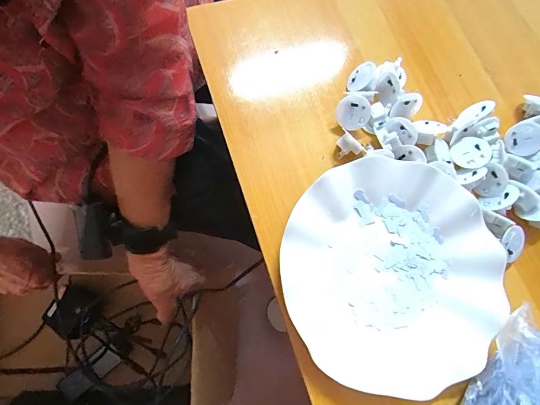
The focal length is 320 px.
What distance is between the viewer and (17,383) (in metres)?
0.60

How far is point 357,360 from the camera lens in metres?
0.25

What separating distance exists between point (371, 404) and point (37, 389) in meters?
0.66

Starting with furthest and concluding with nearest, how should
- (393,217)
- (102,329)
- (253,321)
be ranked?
(253,321), (102,329), (393,217)

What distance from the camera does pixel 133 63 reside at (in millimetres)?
262

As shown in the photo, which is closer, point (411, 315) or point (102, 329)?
point (411, 315)

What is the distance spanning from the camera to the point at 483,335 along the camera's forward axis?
25.5cm

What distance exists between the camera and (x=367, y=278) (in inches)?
10.90

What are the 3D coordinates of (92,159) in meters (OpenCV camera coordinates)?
(-0.195, -0.048, 0.346)

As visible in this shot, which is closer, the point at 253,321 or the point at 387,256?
the point at 387,256

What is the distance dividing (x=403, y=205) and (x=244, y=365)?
23.27 inches

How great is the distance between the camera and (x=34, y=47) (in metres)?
0.25

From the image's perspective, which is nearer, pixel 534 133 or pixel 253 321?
pixel 534 133

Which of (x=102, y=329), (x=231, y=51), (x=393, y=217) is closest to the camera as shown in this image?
(x=393, y=217)

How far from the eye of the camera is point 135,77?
0.27m

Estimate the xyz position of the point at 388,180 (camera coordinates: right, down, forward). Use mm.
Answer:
(108, -21, 288)

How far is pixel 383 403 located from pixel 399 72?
0.31 metres

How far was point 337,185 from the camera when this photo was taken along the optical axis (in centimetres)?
27.7

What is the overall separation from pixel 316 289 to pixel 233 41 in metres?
0.26

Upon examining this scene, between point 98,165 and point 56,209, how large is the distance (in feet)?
1.62

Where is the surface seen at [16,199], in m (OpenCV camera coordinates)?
(-0.612, -0.009, 0.768)

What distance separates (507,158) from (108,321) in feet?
2.24

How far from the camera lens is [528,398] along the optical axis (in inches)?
9.21
